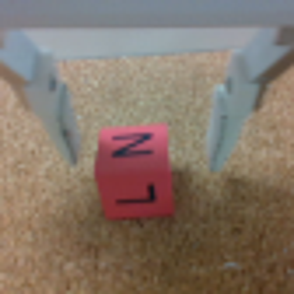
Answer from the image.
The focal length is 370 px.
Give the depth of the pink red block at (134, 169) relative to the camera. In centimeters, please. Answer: 16.6 centimeters
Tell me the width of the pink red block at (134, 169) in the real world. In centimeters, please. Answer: 3.3 centimeters
